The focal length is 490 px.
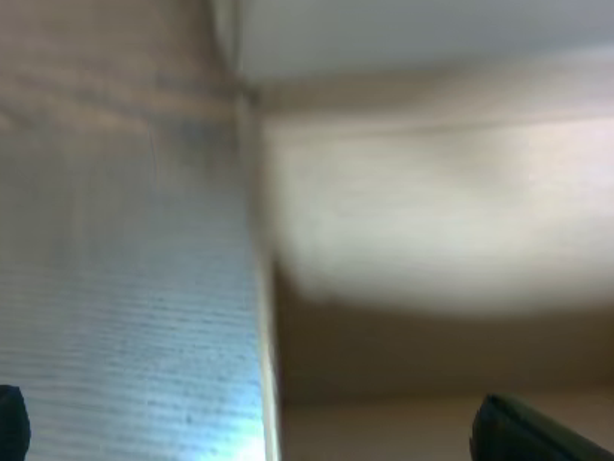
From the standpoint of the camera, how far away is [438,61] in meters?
0.150

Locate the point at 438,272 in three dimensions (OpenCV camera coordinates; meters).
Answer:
(0.064, 0.021, 0.247)

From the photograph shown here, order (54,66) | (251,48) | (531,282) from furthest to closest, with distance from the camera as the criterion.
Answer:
(531,282)
(54,66)
(251,48)

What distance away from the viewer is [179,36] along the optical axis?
231mm

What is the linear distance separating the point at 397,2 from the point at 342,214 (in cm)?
10.8

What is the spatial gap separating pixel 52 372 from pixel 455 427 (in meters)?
0.199

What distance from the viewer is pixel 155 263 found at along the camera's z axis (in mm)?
235

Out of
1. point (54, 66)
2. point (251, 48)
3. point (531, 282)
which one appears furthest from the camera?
point (531, 282)

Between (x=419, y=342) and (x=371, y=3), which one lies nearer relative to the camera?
(x=371, y=3)

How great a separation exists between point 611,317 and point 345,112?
16.5cm

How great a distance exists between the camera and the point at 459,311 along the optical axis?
0.817 ft

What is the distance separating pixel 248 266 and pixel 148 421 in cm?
9.6

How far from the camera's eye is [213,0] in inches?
9.10

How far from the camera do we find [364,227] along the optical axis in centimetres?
24.3

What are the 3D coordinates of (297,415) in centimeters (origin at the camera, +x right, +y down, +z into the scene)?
(-0.5, 9.3, 24.1)

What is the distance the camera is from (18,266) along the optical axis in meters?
0.229

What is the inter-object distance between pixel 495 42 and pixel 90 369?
22.5cm

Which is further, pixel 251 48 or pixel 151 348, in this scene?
pixel 151 348

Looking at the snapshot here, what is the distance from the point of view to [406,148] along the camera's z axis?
24.3 cm

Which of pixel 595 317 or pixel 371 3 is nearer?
pixel 371 3

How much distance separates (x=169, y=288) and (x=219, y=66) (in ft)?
0.367

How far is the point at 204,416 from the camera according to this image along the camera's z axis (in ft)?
0.790

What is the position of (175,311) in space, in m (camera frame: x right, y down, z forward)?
(-0.067, 0.041, 0.237)
